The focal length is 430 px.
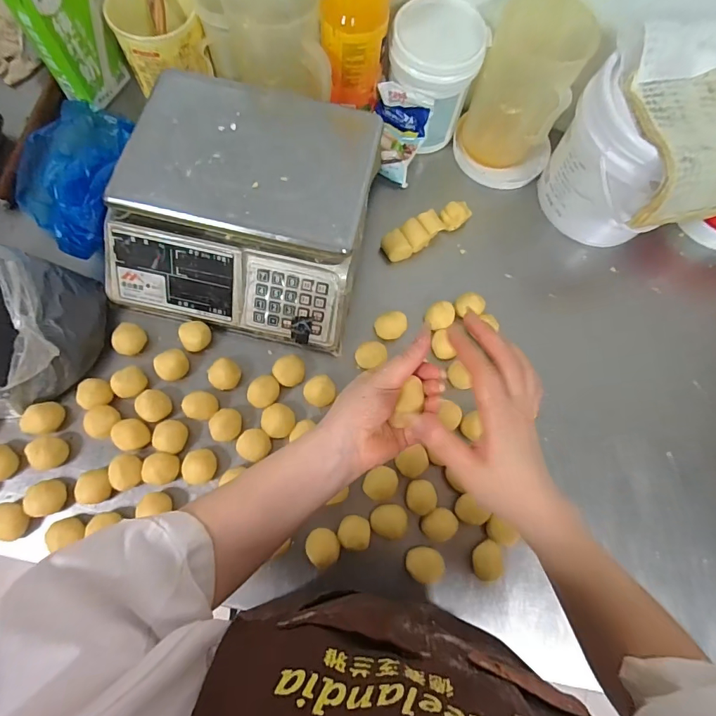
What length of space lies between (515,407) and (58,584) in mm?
331

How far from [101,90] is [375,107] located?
1.467ft

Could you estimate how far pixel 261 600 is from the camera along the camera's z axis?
52.6 cm

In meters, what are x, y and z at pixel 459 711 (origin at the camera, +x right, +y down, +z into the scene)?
(0.052, 0.181, 0.218)

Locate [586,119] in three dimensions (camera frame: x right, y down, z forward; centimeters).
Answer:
(30.2, -31.5, 56.2)

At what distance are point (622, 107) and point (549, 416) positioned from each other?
16.15 inches

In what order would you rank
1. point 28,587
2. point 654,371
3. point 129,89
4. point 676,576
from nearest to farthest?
point 28,587 < point 676,576 < point 654,371 < point 129,89

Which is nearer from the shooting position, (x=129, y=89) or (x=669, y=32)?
(x=669, y=32)

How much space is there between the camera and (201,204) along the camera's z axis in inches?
21.18

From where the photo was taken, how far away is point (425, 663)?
25.0 centimetres

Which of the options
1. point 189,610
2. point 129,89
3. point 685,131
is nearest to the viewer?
point 189,610

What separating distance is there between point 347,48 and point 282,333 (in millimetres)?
394

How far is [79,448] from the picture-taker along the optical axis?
0.563 m

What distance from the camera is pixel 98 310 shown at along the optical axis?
0.591 meters

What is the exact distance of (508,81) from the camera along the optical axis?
23.04 inches

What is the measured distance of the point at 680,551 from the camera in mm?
581

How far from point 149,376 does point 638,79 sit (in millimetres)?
747

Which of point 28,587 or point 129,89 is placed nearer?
point 28,587

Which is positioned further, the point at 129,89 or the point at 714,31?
the point at 129,89

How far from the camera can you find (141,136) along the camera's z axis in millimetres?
558

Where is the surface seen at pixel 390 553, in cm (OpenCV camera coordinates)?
(4.5, 26.6, 58.0)

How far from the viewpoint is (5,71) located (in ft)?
2.373

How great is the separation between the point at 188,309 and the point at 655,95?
26.16 inches
